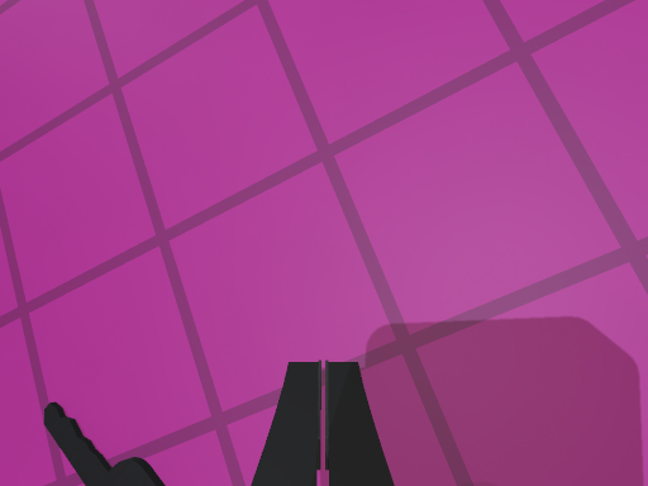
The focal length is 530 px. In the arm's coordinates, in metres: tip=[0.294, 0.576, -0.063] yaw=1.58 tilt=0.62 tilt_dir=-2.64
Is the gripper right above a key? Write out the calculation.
Key: at (93, 458)
Spot straight below the gripper: (346, 368)
Offset right in the picture ≈ -0.072 m
Offset up in the picture ≈ -0.026 m
Picture right, in the arm's axes = (cos(yaw), sin(yaw)) = (cos(1.58), sin(1.58)) = (-0.009, 1.000)
Picture up, in the arm's axes = (-sin(yaw), cos(yaw)) = (-1.000, -0.009)
Move = offset right × picture right + offset up × picture up = -0.072 × (-0.009, 1.000) + (-0.026) × (-1.000, -0.009) = (0.027, -0.072) m
New position = tip + move = (0.294, 0.576) + (0.027, -0.072) = (0.321, 0.504) m
Distance to move = √(0.027² + (-0.072)²) = 0.077 m
Lined up (within 0.02 m)? 0.077 ≥ 0.02, so no
